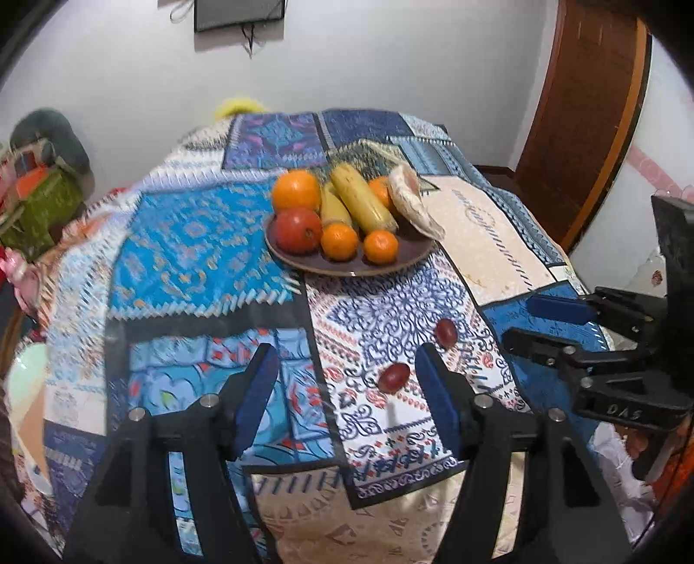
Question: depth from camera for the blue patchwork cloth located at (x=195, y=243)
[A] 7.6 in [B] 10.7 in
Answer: [B]

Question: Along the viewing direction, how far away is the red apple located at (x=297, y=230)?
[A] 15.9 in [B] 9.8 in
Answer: [B]

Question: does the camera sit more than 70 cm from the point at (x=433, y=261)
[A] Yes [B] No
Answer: [B]

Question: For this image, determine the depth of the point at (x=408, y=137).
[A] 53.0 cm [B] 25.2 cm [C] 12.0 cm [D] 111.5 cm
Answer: [A]

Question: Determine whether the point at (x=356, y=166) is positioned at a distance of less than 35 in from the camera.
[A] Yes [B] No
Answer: [A]

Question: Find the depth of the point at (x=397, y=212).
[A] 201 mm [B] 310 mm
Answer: [B]

